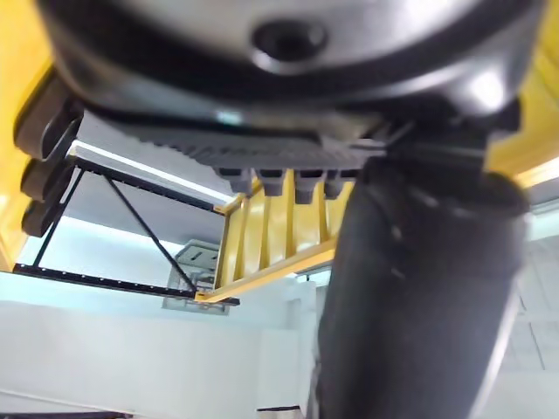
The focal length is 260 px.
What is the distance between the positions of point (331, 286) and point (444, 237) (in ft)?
0.09

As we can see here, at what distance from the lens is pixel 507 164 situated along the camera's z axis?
0.21m

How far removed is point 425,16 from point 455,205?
0.03 meters

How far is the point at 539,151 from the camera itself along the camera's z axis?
19.7 cm

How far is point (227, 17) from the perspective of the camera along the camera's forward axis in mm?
37

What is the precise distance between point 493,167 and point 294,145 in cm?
23.2

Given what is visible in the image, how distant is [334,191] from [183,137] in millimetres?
91

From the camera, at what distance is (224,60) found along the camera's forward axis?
42mm

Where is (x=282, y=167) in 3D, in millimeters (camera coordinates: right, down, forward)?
(-2, -17, 78)

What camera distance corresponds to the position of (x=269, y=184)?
4.93 inches

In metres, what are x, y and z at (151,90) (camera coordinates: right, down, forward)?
(-0.024, -0.023, 0.046)

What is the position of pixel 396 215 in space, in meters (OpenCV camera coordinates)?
(0.020, -0.002, 0.050)

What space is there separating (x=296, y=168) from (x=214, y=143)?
0.03 metres

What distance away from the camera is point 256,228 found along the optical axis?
0.44 m

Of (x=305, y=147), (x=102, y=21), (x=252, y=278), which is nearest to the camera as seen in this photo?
(x=102, y=21)

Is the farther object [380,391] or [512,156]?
[512,156]

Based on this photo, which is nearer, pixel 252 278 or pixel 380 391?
pixel 380 391

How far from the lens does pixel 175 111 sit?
0.05 m

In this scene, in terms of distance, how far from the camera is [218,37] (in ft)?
0.13

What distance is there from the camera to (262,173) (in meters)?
0.11

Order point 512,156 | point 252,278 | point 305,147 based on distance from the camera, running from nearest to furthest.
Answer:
point 305,147 < point 512,156 < point 252,278

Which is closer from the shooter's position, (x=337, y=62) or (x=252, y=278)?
(x=337, y=62)
